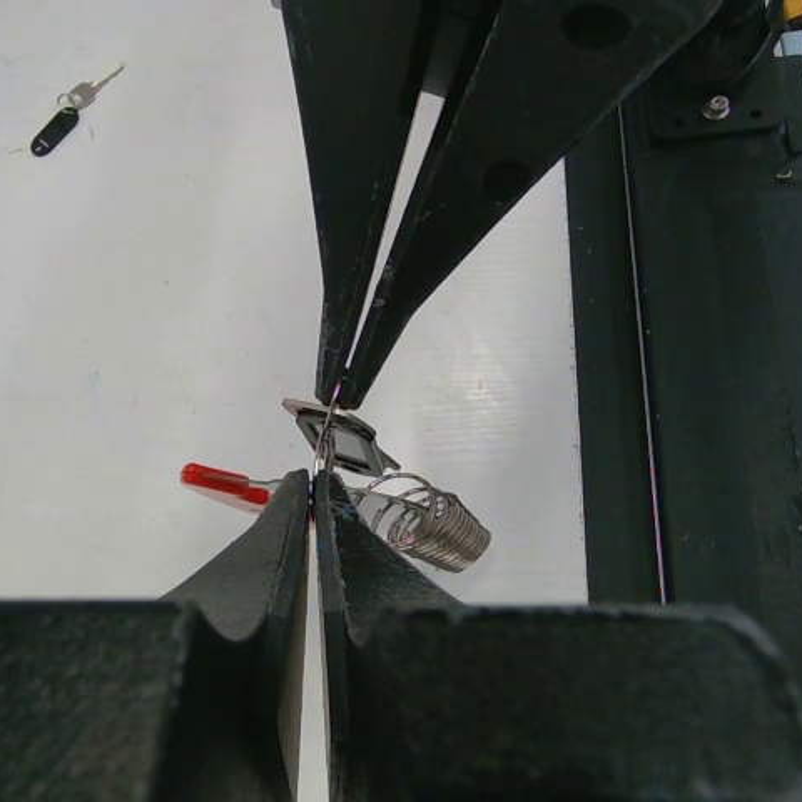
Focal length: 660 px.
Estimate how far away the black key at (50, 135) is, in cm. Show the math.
Actual span ≈ 4.7 cm
Opposite edges: (34, 152), (76, 109)
Apparent span = √((76 - 34)² + (152 - 109)²) = 60 px
Distance = focal length · actual span / apparent span = 660 · 4.7 / 60 = 51.7 cm
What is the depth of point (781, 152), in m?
0.362
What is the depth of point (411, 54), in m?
0.093
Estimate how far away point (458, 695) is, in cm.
3.1
